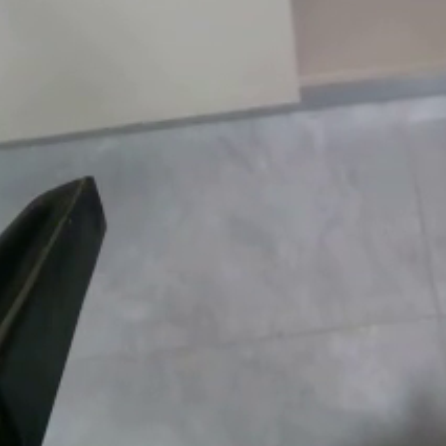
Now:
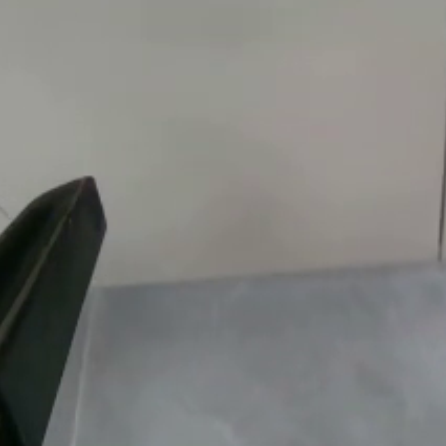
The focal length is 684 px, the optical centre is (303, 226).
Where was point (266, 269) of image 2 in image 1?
[122, 118]
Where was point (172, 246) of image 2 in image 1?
[13, 95]
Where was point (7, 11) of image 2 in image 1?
out of view
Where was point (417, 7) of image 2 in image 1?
out of view
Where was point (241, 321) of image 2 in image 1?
[107, 177]
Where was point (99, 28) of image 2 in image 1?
out of view
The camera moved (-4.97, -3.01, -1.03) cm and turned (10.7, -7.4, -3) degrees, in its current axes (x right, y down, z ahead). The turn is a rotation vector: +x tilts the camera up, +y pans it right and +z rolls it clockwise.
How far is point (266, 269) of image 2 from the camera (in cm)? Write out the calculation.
Same point in image 1: (122, 118)
Lens distortion: small
Without the rotation = (122, 118) rotated by (-10.7, 7.4, 3) degrees = (218, 241)
Disparity in x = 218 - 266 = -48 px
Pixels from centre = 218 - 303 = -85 px
Depth = (focal length · move right - pixels from centre · move ahead) / disparity = (684 · (-4.97) - (-85) · (-1.03)) / (-48) = (-3399.48 - 87.55) / (-48) = -3487.03 / (-48) = 72.6 cm
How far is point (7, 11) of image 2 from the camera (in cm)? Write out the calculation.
Same point in image 1: out of view, so can't triangulate
Depth ≈ 41.9 cm
